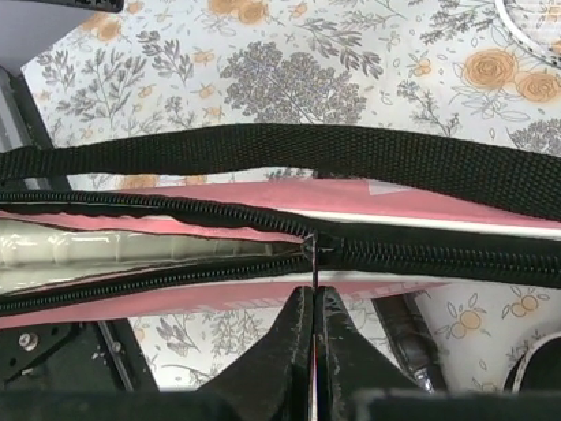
sensor-to-pink cover seen at <150, 301> distance - 17 cm.
the spot at <411, 201> camera range - 15 cm.
pixel of the black strap - <422, 160>
the spot at <127, 93> depth value - 53 cm.
